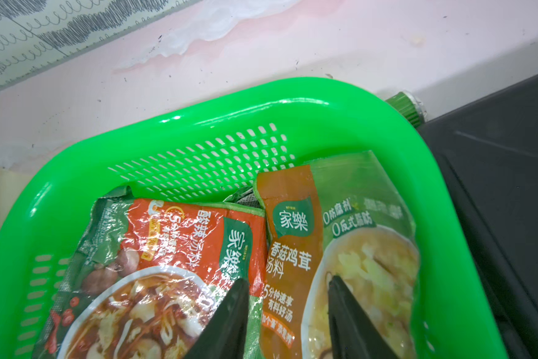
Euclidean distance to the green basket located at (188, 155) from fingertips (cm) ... 10.4
